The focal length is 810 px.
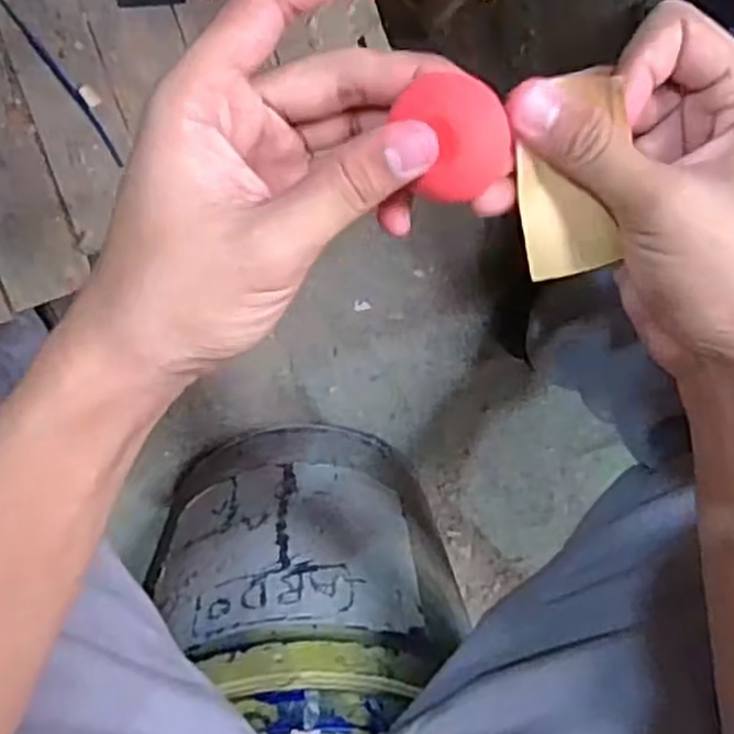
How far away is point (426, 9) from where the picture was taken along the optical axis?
0.758 meters

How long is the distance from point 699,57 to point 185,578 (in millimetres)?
497

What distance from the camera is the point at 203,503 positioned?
0.707 metres

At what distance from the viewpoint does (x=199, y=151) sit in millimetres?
225

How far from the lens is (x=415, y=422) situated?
0.846m

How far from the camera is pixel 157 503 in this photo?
845 millimetres

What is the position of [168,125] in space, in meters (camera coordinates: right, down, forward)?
(-0.055, -0.068, 0.223)

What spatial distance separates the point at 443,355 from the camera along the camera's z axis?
830 millimetres

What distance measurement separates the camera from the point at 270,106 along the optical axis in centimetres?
24.7

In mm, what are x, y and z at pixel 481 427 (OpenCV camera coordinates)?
(122, 59, 855)

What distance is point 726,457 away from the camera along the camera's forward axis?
267mm

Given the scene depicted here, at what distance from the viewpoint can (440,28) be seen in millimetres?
765

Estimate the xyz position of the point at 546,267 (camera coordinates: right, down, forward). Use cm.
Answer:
(6.0, -3.4, 26.4)
